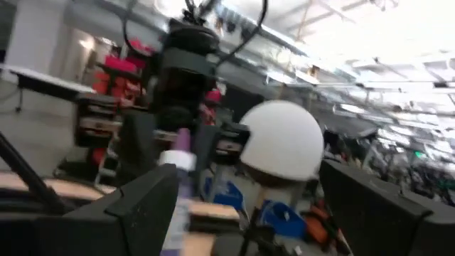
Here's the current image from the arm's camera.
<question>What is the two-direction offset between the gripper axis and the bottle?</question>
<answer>left by 45 mm / down by 62 mm</answer>
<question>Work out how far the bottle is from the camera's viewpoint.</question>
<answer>around 160 mm</answer>
